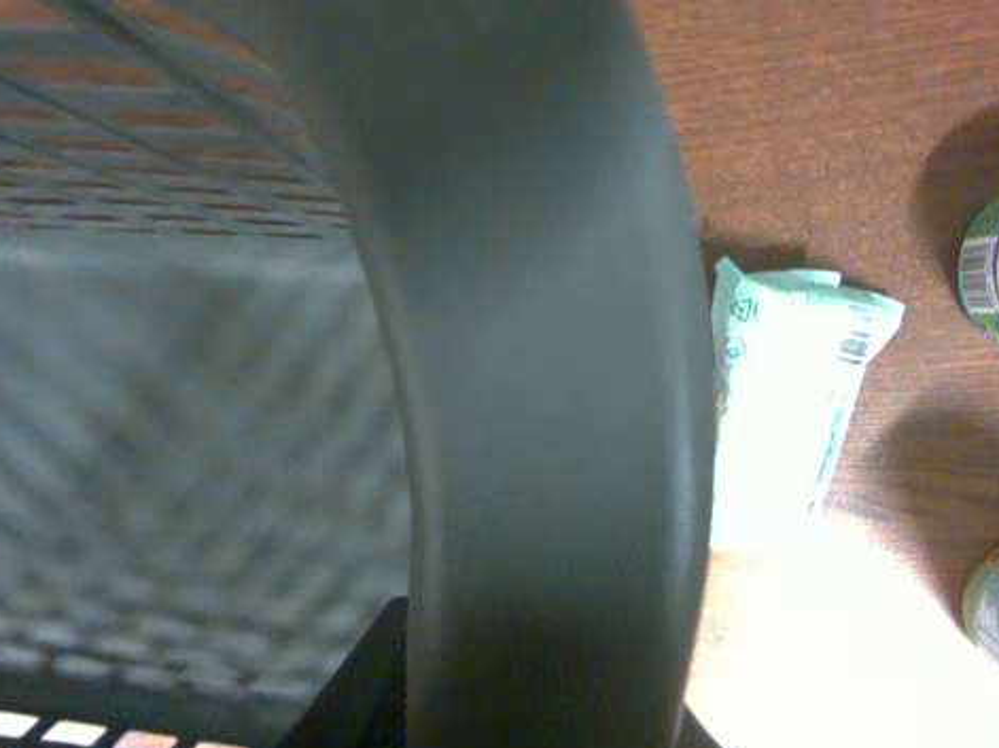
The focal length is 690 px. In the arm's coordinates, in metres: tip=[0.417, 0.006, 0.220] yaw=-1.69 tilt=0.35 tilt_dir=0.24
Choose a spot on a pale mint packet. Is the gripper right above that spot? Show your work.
Pale mint packet: pixel (802, 329)
Where the gripper would land: (565, 415)
Error right in the picture ≈ 0.093 m
Error up in the picture ≈ 0.037 m
Picture right, in the arm's axes = (cos(yaw), sin(yaw)) = (cos(-1.69), sin(-1.69)) = (-0.119, -0.993)
Picture up, in the arm's axes = (-sin(yaw), cos(yaw)) = (0.993, -0.119)
Move = error right × picture right + error up × picture up = 0.093 × (-0.119, -0.993) + 0.037 × (0.993, -0.119) = (0.026, -0.097) m
Target = tip + move = (0.417, 0.006) + (0.026, -0.097) = (0.443, -0.091) m
Distance to move = √(0.026² + (-0.097)²) = 0.100 m
Lined up (within 0.02 m)? 0.100 ≥ 0.02, so no
